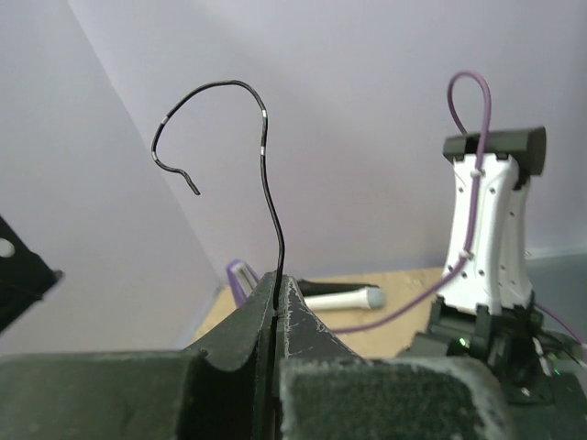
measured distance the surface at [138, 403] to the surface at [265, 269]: 106.6 cm
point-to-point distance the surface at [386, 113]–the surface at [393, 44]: 13.2 cm
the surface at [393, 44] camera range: 68.1 cm
